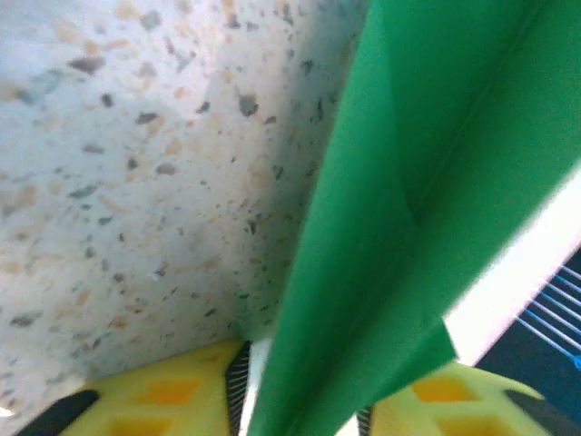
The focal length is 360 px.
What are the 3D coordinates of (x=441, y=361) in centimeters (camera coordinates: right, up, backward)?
(2.9, -2.7, -6.9)

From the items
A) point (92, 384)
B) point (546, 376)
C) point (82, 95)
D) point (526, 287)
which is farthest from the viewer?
point (546, 376)

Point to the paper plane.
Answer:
(427,183)

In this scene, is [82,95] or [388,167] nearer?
[82,95]

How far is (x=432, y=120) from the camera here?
0.232ft

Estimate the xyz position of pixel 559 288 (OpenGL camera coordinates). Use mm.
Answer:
(419, -104, -550)

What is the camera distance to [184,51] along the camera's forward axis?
46mm

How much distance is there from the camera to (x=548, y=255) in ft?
1.194

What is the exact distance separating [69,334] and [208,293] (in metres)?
0.025

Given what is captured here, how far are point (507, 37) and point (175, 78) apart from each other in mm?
62

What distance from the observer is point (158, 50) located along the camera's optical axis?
4.4 cm

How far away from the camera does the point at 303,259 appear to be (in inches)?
2.66

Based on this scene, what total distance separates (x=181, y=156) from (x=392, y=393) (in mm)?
54

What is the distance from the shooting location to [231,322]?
0.278ft

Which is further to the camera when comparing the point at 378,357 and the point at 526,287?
the point at 526,287

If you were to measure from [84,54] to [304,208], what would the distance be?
4.9 centimetres

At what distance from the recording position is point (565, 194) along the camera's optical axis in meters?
0.250

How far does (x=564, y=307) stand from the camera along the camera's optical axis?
1.761ft
